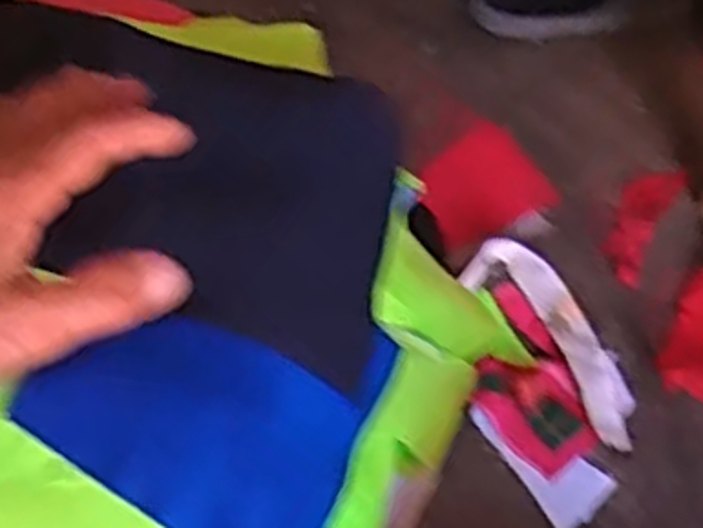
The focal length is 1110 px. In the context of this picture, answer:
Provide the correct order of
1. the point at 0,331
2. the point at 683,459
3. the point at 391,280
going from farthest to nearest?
the point at 683,459 → the point at 391,280 → the point at 0,331

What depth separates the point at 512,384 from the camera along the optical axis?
0.922 m

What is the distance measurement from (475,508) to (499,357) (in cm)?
12.4

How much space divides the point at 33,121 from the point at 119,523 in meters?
0.141

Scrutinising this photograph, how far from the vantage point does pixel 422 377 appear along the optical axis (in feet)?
1.484

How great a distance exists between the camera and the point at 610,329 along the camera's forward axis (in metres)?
0.966

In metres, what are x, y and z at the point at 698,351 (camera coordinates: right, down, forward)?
(0.294, 0.074, 0.954)

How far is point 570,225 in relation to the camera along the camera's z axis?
3.337 ft

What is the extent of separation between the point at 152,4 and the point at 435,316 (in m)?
0.204

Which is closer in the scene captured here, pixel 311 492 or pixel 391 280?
pixel 311 492

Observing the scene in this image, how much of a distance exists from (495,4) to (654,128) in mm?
211

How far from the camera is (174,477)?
1.258 ft

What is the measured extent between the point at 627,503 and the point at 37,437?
2.068ft

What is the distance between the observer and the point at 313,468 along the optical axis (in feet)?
1.283

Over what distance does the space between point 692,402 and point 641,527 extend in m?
0.119

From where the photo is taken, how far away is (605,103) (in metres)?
1.095

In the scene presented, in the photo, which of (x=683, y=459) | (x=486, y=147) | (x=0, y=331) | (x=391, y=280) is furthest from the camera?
(x=486, y=147)

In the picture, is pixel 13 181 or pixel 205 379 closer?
pixel 13 181

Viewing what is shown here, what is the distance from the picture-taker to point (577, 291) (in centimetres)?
98.2

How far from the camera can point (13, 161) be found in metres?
0.361

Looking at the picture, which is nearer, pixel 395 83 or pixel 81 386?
pixel 81 386

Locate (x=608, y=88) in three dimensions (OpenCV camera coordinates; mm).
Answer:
(253, -173, 1103)

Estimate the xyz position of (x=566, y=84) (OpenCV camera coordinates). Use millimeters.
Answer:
(213, -177, 1104)
